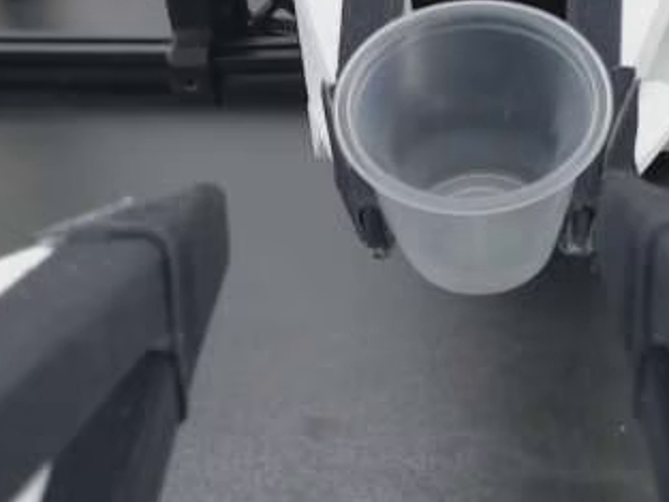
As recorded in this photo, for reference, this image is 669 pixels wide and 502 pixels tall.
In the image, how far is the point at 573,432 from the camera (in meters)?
0.43

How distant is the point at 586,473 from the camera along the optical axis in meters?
0.42

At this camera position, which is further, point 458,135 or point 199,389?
point 199,389

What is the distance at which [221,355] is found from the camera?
1.559 ft

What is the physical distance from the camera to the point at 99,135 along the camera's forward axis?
1.995 feet

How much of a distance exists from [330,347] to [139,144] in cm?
16.9

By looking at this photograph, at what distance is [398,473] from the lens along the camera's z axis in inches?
16.63

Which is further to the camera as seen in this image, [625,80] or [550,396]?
[550,396]

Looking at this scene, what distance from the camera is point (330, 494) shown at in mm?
416

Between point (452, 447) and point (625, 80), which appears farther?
point (452, 447)

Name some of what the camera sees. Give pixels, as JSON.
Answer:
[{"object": "cup", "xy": [475, 142]}]

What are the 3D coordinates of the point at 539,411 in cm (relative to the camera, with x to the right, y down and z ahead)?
(6.6, 5.2, 44.1)

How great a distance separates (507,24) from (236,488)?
0.24 meters

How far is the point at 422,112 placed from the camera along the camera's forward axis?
0.23m

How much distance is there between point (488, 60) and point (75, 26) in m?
0.50

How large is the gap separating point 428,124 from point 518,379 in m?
0.24

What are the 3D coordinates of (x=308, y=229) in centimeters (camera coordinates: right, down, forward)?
(-1.0, -0.8, 53.7)

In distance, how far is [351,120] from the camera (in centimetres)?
21.6
